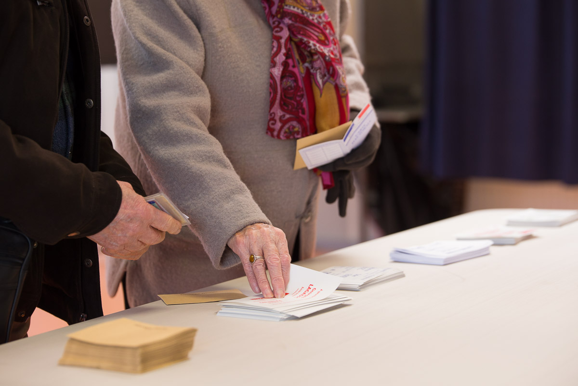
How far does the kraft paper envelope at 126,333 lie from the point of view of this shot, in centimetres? 90.5
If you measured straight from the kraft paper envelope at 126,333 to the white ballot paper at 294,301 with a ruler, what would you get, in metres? 0.237
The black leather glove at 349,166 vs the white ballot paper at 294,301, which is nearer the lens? white ballot paper
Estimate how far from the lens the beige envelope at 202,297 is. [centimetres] 114.1
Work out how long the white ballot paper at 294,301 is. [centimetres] 15.0
